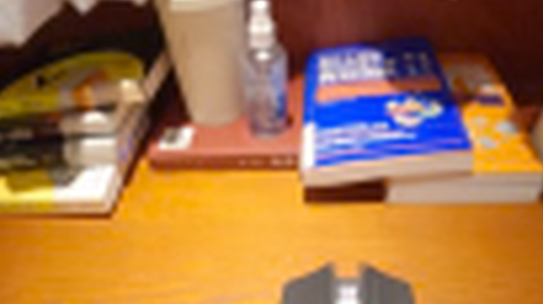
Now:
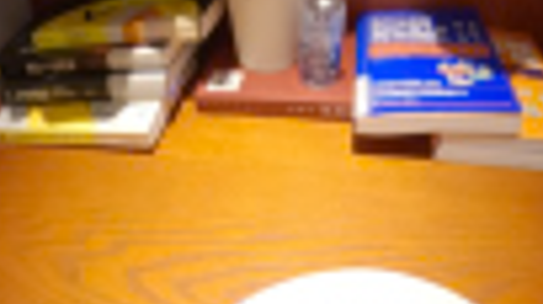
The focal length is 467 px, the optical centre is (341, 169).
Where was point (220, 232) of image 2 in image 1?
[177, 296]
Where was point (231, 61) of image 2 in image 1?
[182, 116]
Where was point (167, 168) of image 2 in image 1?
[125, 231]
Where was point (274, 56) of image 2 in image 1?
[222, 109]
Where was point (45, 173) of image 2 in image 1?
[13, 242]
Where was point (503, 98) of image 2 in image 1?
[453, 136]
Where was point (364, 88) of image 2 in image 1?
[310, 137]
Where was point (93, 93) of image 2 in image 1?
[51, 160]
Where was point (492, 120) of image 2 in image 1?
[442, 159]
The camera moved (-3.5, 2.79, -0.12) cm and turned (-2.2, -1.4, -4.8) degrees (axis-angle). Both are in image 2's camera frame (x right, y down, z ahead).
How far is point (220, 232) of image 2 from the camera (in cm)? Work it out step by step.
In image 1: (177, 296)
Lens distortion: too large to triangulate
Depth by eye ≈ 35.7 cm
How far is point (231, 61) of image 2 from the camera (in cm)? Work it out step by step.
In image 1: (182, 116)
Lens distortion: too large to triangulate
Depth by eye ≈ 49.7 cm
